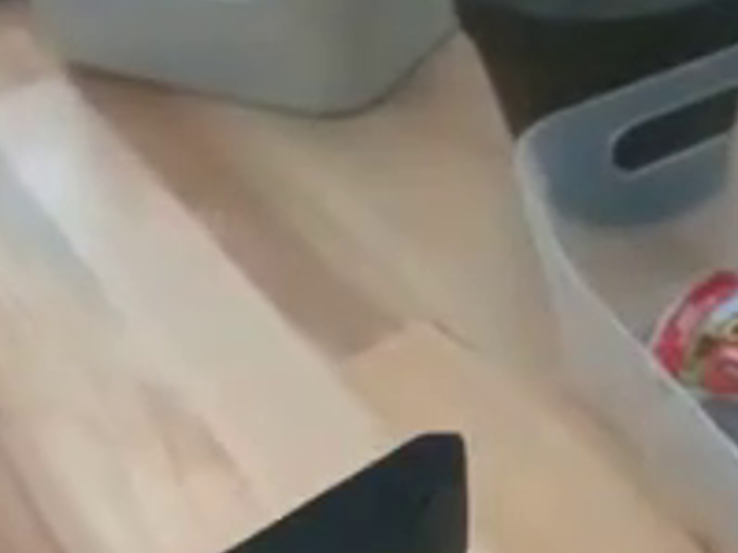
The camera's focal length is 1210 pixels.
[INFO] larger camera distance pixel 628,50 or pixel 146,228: pixel 146,228
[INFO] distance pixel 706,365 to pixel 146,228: 266 mm
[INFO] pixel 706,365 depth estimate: 323 mm
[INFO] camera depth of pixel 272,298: 463 mm
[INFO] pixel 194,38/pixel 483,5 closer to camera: pixel 483,5
